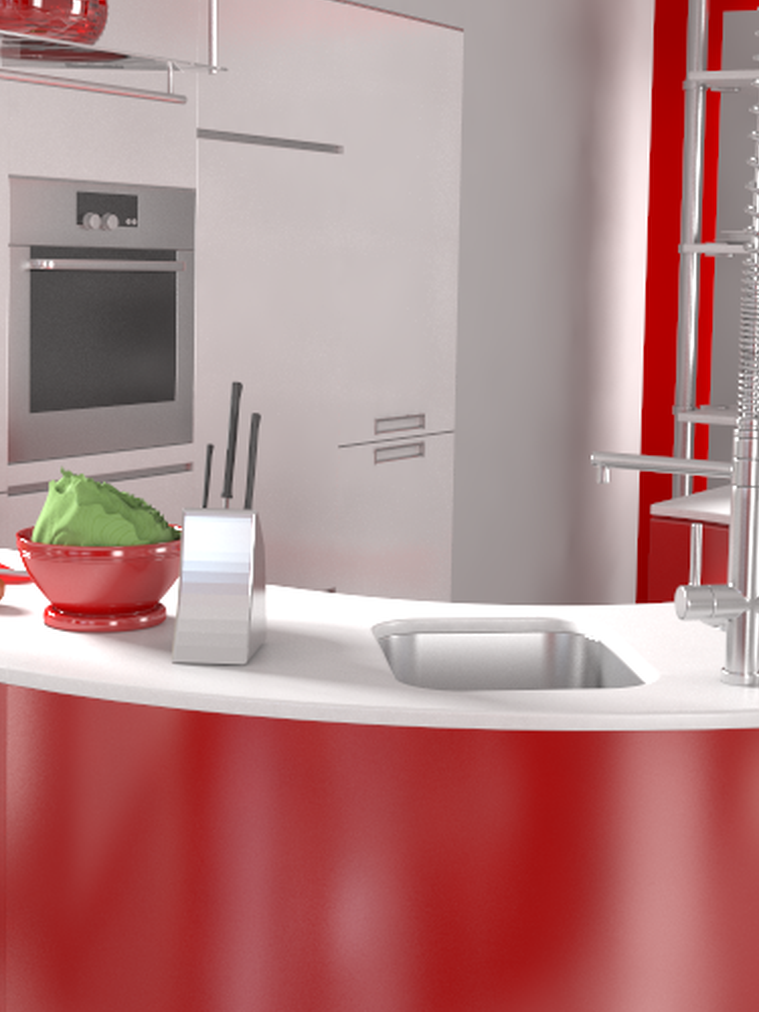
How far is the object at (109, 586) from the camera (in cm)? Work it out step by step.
Edges: (20, 554), (180, 563)
Physical size ≈ 21.3 cm
Size in the image = √((180 − 20)² + (563 − 554)²) = 160 px
Focal length ≈ 1790 px
Distance = focal length × physical size ÷ size in the image = 1790 × 21.3 ÷ 160 = 238.3 cm
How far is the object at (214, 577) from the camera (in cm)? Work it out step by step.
Edges: (222, 510), (221, 664)
Physical size ≈ 18.8 cm
Size in the image = √((222 − 221)² + (664 − 510)²) = 154 px
Distance = focal length × physical size ÷ size in the image = 1790 × 18.8 ÷ 154 = 218.5 cm
